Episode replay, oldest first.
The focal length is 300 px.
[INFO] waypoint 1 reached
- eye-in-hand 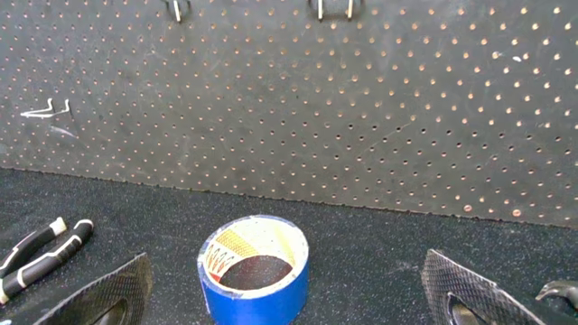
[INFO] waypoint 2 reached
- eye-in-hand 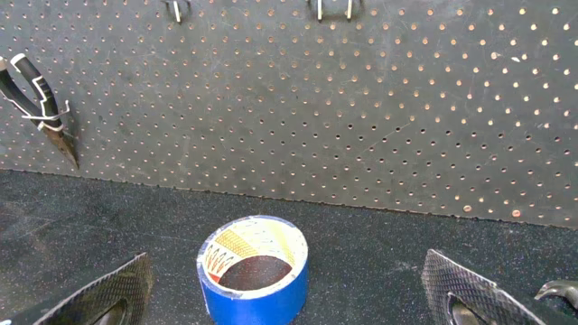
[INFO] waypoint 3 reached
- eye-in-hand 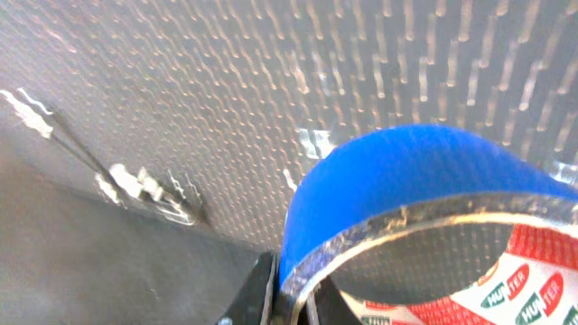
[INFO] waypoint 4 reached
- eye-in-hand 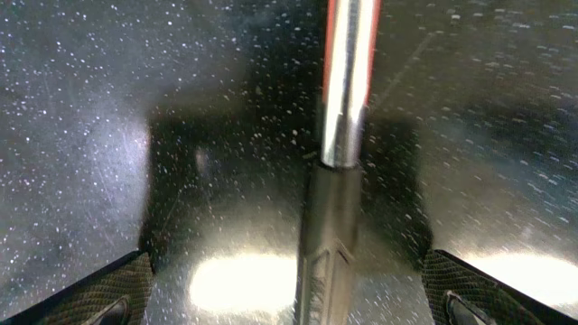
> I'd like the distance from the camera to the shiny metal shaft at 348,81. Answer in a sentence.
The depth is 3.0 in.
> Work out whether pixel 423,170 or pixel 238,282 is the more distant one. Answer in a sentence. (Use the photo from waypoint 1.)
Pixel 423,170 is deeper.
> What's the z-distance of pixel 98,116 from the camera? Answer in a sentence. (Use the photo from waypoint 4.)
The depth is 3.4 in.
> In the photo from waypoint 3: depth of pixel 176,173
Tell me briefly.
Estimated at 15.1 in.
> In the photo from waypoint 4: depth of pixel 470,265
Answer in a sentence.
That's 3.2 in.
